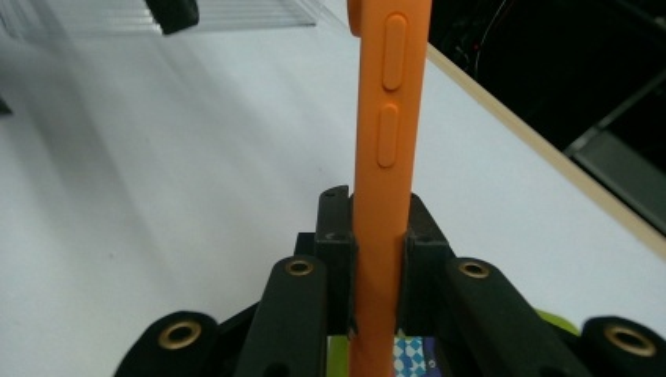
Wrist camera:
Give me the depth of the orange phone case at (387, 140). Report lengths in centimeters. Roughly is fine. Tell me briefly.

The depth is 7 centimetres.

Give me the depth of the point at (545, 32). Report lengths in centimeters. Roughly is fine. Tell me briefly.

The depth is 121 centimetres.

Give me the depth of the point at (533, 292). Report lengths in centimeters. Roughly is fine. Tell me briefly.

The depth is 23 centimetres.

